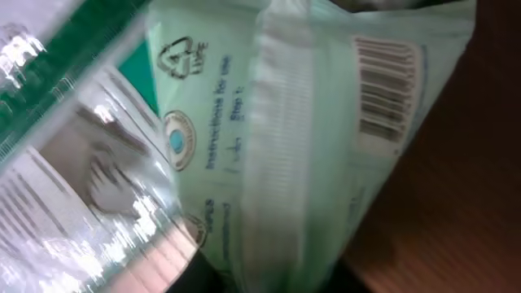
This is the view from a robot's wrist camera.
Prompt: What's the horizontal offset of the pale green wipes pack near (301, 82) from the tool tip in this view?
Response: 1.4 centimetres right.

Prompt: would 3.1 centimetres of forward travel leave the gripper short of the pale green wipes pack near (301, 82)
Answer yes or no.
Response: No.

